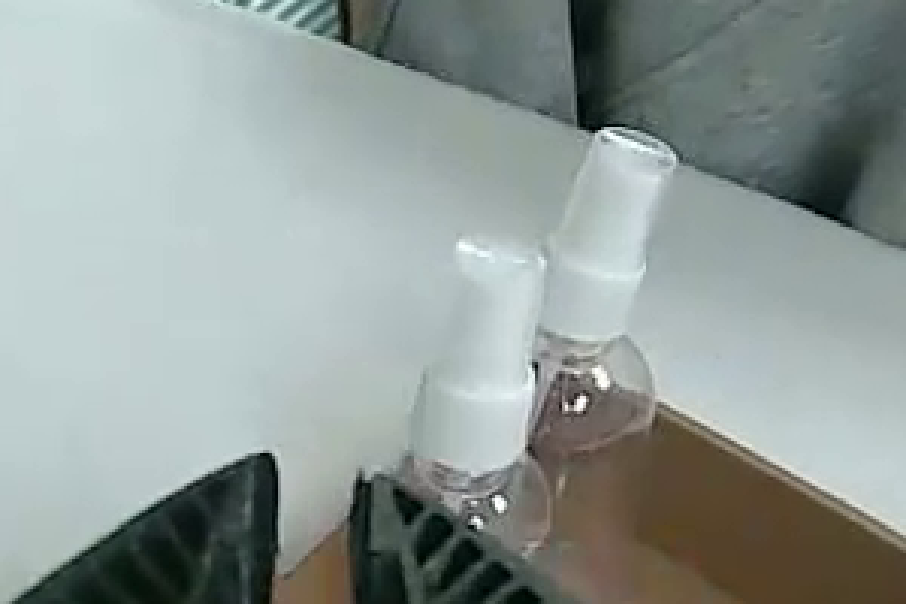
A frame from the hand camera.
With image rows numbered from the top starting at zero, is the row number of the white cap seen at (593,255) larger than that of the bottle seen at (593,412)?
no

If the bottle seen at (593,412) were dragged vertically to the bottom of the photo, would the bottom-right quarter contain it?
yes

If the camera rolled a half turn around its lens axis, which side of the image would the bottle seen at (593,412) be on, left or right?
left

Plotting raw top-origin pixel (x, y) centers on a standard y-up chart, which point sits nearer the chart's top, the white cap seen at (593,255) or the bottle seen at (593,412)?
the bottle

